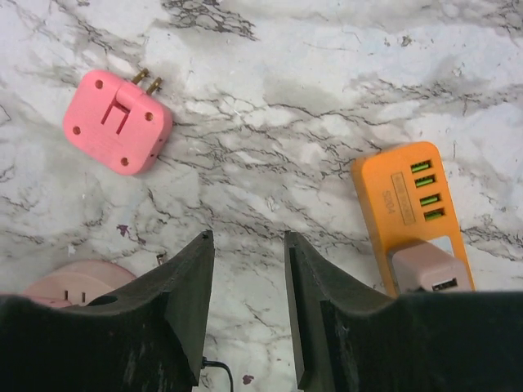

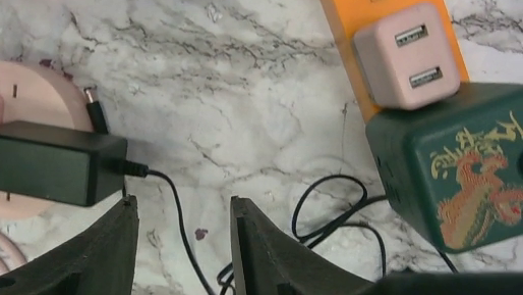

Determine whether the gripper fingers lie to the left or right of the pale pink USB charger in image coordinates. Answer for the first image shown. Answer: right
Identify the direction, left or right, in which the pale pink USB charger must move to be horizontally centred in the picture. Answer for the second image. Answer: left
